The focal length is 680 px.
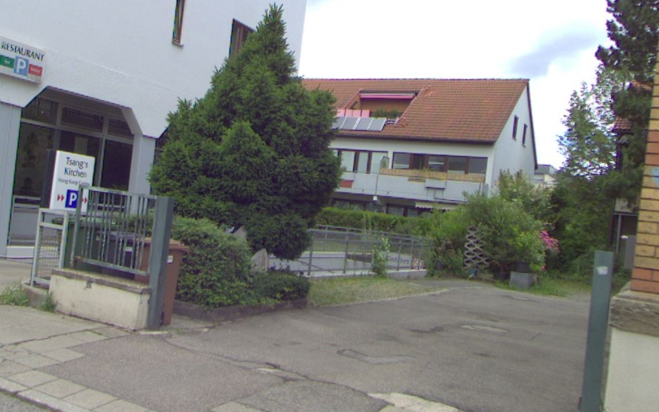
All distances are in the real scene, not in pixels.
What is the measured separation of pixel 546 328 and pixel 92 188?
798 centimetres

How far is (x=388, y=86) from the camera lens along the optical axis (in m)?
43.9

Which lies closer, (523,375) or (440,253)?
(523,375)

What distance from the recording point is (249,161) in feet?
31.0

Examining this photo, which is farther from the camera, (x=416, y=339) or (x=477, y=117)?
(x=477, y=117)

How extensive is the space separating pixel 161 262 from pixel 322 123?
372cm

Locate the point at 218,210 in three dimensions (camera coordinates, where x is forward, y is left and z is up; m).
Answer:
(9.45, 1.57, -0.06)

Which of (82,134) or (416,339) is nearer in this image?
(416,339)

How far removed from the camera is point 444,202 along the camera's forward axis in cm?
3582

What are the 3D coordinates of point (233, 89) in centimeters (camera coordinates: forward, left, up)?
(1005, 144, 168)

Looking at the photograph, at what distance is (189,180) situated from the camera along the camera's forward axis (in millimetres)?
9763

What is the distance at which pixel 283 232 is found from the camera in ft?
31.6

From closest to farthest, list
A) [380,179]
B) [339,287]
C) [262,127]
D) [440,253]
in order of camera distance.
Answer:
[262,127], [339,287], [440,253], [380,179]

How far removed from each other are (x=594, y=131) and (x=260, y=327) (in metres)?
36.3

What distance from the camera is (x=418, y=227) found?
3015 cm

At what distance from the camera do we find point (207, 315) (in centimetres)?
806

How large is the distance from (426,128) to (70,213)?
3113 centimetres

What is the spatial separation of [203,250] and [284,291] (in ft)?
5.37

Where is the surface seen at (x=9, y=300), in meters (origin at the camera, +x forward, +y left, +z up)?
(7.55, 3.75, -1.07)

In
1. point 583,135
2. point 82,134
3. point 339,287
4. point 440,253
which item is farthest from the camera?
point 583,135

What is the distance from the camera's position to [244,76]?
10.5 meters

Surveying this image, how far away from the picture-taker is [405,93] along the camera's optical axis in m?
42.6

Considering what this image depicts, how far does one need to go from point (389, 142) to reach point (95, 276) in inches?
1253
